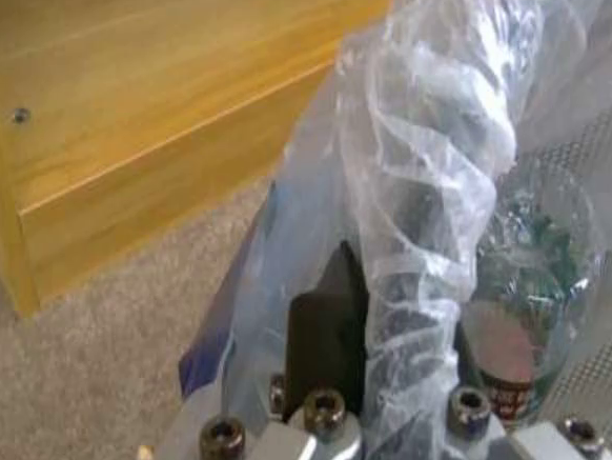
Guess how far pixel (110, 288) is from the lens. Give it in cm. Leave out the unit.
45.6

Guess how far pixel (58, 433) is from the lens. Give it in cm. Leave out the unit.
38.4

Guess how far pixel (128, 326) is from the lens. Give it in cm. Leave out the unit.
44.1

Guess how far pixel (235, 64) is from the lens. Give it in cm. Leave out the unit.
49.1

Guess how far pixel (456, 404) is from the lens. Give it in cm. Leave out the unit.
9.7

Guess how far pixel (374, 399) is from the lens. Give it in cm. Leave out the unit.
10.0

